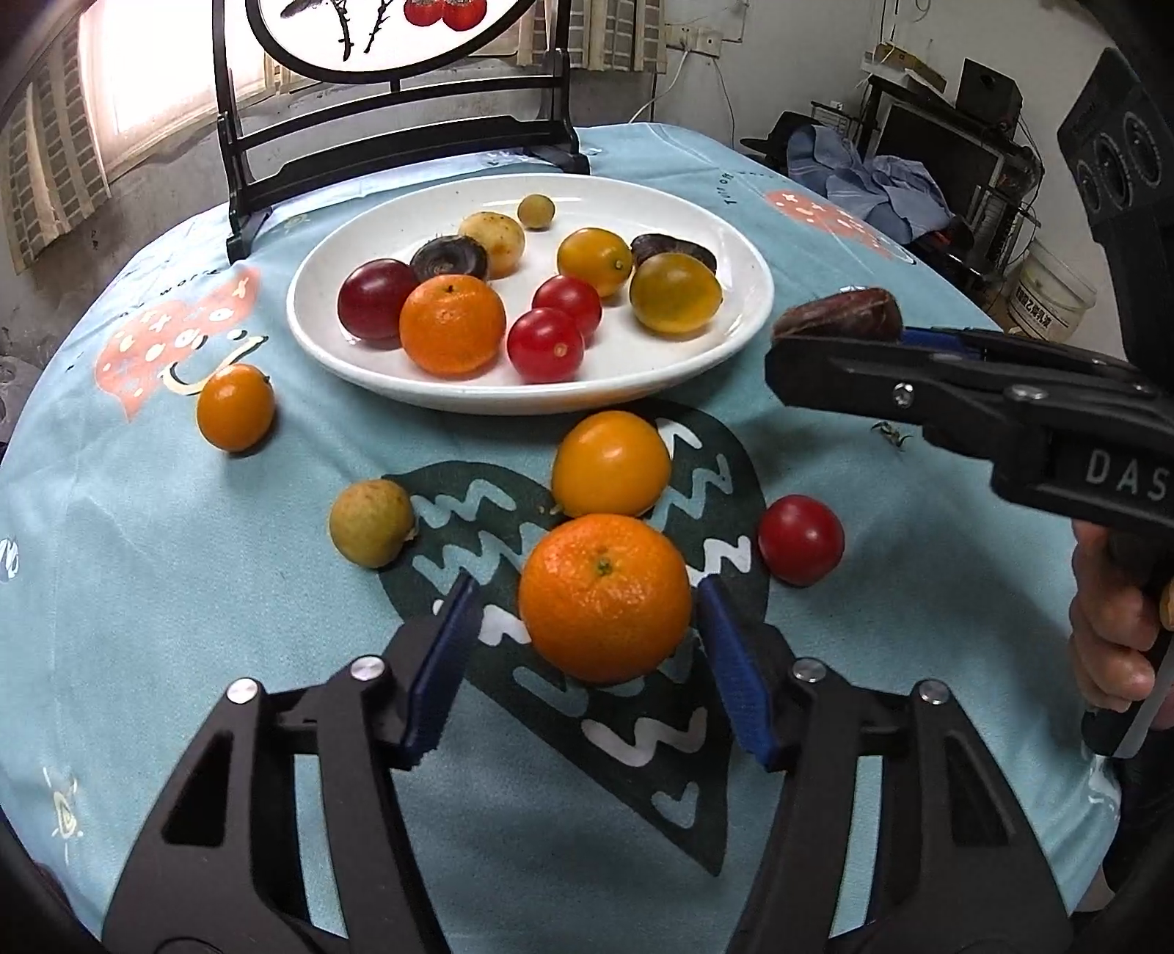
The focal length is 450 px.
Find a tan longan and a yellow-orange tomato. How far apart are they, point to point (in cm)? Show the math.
Tan longan: pixel (373, 523), depth ≈ 12.5 cm
Yellow-orange tomato: pixel (611, 463), depth ≈ 13.3 cm
Offset in the image plane ≈ 7.4 cm
Depth offset = 13.3 - 12.5 = 0.8 cm
Distance = sqrt(offset in the image plane^2 + depth offset^2) = sqrt(7.4^2 + 0.8^2) = 7.4 cm
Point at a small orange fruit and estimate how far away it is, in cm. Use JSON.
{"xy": [235, 406], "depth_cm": 14.3}
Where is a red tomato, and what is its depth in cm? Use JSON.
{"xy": [800, 540], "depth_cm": 12.8}
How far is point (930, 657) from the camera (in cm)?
12.0
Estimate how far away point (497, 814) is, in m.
0.09
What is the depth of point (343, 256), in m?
0.22
